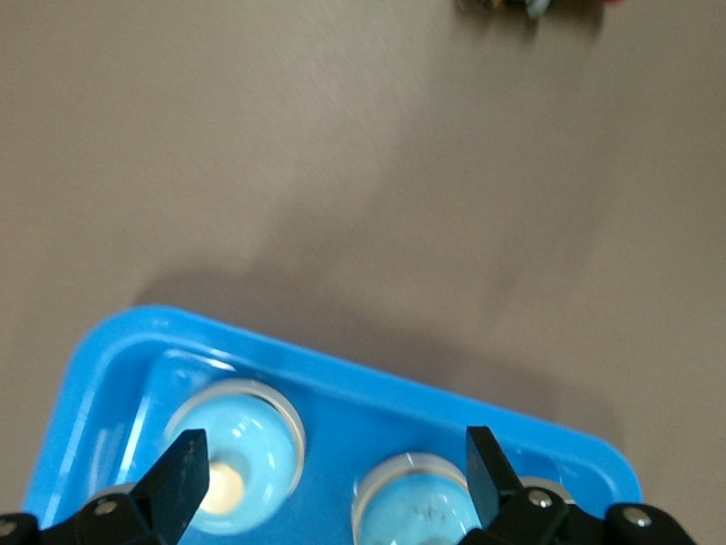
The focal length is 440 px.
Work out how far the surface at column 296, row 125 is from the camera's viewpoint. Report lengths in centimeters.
21.0
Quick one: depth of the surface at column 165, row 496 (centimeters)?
11.7
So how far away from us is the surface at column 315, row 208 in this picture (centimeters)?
21.3
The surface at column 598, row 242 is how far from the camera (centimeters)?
22.6
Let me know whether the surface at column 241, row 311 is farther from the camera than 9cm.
yes
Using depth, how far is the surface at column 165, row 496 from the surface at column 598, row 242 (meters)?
0.220
